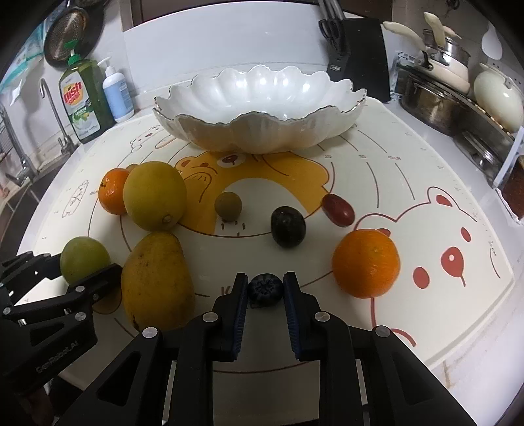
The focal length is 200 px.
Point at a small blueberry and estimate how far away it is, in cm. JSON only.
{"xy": [264, 287], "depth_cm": 11.4}
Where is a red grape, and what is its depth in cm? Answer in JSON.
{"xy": [338, 209], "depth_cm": 15.2}
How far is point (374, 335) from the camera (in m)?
0.061
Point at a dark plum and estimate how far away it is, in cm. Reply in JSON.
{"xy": [288, 225], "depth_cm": 13.6}
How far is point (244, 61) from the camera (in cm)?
37.9
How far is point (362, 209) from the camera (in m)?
0.170
